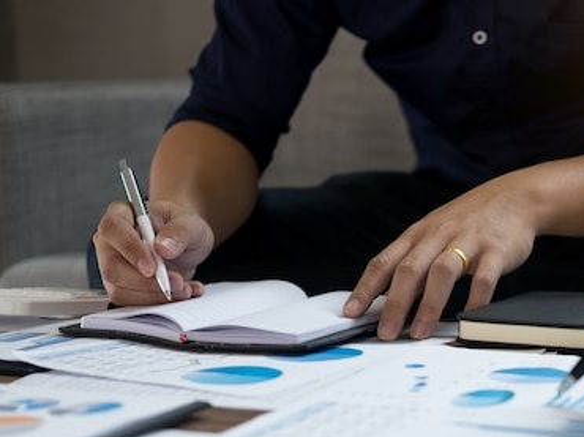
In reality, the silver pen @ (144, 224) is 0.9 centimeters wide.
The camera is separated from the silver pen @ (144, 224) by 165.7 centimeters.
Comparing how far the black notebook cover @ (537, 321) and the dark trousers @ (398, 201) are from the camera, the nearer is the black notebook cover.
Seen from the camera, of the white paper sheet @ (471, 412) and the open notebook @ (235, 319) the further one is the open notebook.
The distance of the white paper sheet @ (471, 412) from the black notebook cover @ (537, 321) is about 21.8 centimeters.
